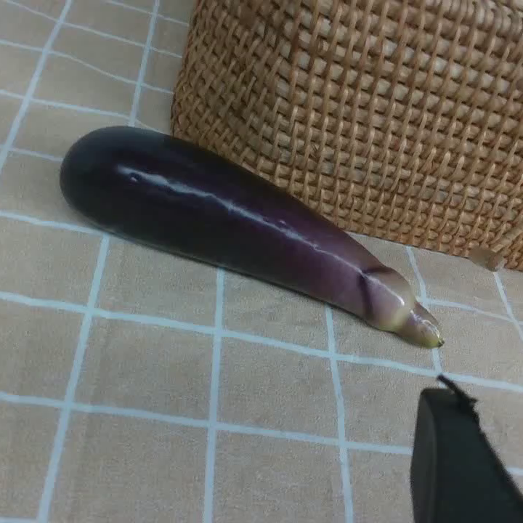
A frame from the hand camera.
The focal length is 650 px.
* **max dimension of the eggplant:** 15cm
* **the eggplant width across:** 4cm
